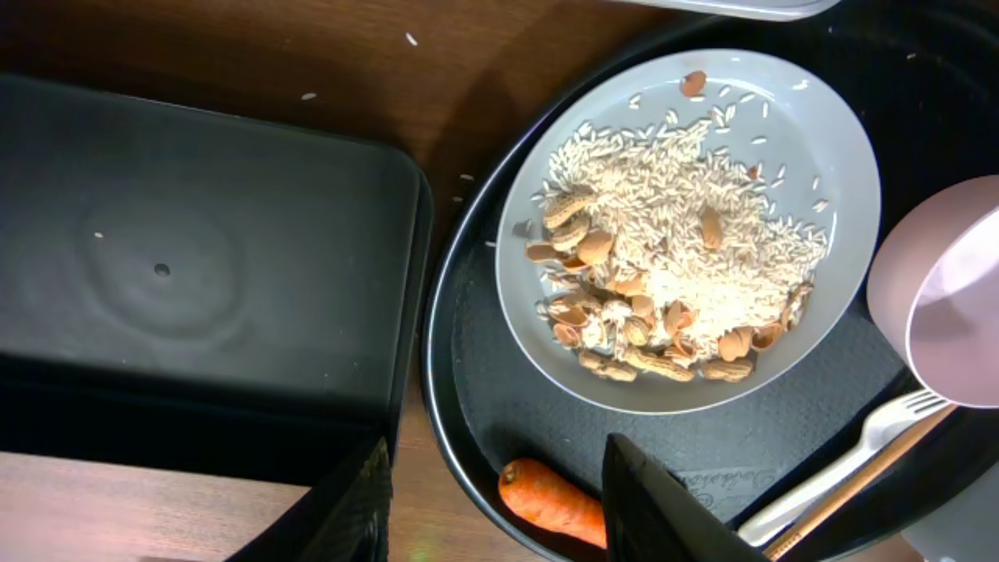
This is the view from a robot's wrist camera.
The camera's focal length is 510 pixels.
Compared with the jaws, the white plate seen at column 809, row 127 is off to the right.
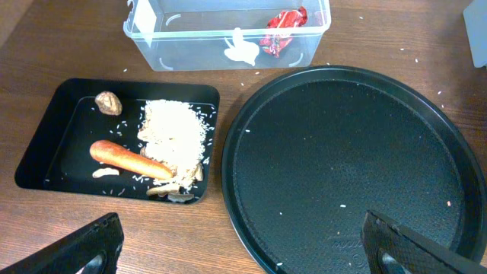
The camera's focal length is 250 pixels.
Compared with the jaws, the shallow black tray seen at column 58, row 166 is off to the left.
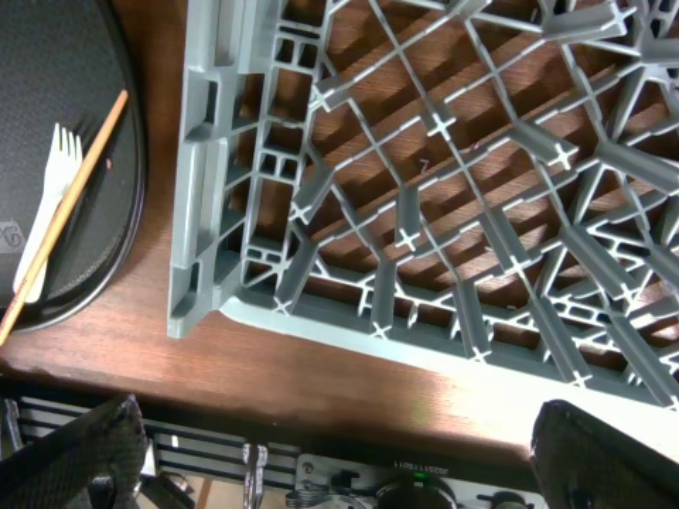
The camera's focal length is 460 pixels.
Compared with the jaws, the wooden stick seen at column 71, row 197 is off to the left.
